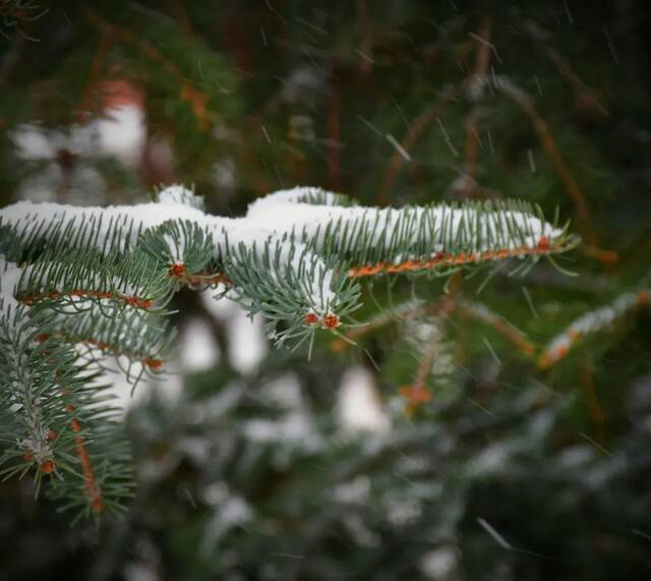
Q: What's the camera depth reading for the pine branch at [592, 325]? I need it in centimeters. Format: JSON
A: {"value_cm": 66.3}
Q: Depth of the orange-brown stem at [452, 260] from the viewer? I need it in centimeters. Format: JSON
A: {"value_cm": 48.7}
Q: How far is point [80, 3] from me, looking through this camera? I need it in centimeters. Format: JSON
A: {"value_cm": 70.0}
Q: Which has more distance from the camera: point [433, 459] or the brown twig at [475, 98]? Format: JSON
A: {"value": "point [433, 459]"}
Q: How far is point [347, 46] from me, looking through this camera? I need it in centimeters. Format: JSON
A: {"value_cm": 75.1}
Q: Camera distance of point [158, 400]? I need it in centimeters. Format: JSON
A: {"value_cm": 91.5}
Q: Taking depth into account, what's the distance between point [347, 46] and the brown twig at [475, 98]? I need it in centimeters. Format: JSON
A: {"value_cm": 11.4}
